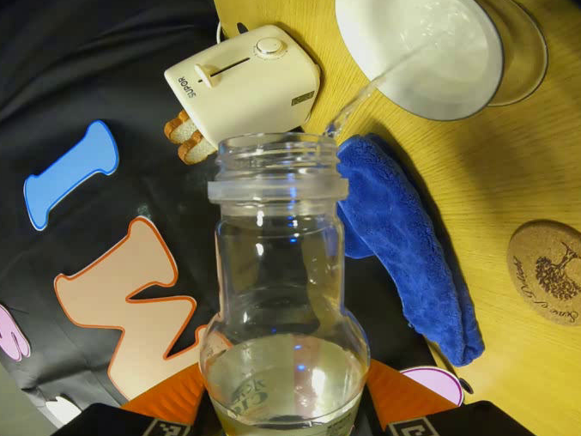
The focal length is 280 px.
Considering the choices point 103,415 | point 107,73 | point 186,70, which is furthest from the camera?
point 107,73

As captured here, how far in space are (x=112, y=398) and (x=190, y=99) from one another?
696 millimetres

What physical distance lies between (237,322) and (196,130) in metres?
0.33

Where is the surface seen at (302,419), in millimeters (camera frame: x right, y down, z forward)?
(4, 74, 67)

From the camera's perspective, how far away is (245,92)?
0.26 metres

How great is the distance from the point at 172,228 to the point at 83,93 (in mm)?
410

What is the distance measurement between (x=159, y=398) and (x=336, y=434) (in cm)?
7.1

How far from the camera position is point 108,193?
1.499ft

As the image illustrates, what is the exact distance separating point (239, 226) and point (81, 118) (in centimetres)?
60.2

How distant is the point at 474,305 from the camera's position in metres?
0.26

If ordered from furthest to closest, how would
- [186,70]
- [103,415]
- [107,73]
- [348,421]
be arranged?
[107,73]
[186,70]
[348,421]
[103,415]

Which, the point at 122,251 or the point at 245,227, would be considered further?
the point at 122,251

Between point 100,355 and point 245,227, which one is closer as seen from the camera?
point 245,227

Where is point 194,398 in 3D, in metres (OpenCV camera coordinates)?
(-0.037, 0.078, 0.079)

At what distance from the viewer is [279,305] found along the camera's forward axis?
79mm

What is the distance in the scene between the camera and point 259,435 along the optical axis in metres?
0.07

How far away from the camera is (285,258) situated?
0.08m

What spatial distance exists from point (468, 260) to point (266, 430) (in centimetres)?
26.1

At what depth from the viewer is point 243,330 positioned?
3.12 inches

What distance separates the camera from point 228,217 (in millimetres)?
81

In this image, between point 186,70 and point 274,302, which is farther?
point 186,70

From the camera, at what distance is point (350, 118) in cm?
30.8

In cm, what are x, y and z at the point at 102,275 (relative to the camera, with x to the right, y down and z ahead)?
(-37.4, 12.2, 44.4)
